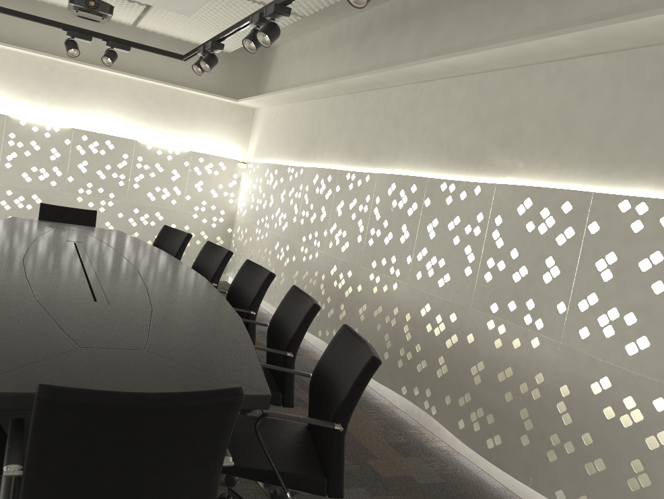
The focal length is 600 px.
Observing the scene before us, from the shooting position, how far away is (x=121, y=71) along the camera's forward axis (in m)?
5.93

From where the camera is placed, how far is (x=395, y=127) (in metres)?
4.08

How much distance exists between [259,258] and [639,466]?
418cm

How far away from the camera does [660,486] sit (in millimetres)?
2106

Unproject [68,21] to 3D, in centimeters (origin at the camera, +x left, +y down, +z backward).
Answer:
(260, -225, -586)

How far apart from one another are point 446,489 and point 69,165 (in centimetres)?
491

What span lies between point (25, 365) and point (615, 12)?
2.63 m

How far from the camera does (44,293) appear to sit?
2219 millimetres

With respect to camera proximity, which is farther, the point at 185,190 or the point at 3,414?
the point at 185,190

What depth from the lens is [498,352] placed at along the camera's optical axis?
9.49ft

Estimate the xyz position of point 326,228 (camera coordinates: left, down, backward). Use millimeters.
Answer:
(40, -161, -4673)

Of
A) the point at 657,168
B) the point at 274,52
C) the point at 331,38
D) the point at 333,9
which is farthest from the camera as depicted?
the point at 274,52

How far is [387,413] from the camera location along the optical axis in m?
3.53

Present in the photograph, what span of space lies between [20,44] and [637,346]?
5.88 meters

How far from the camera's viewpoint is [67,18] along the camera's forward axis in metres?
5.86

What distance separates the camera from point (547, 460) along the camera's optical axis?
2.55 meters

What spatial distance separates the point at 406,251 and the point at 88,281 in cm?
186

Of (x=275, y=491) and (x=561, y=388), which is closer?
(x=275, y=491)

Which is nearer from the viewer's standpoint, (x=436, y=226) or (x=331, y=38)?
(x=436, y=226)

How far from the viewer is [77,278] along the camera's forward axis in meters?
2.58

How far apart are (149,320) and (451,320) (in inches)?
66.6

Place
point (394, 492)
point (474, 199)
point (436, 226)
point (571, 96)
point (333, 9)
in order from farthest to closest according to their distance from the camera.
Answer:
1. point (333, 9)
2. point (436, 226)
3. point (474, 199)
4. point (571, 96)
5. point (394, 492)

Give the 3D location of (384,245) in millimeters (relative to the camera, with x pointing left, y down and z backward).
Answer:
(-346, -24, -3911)
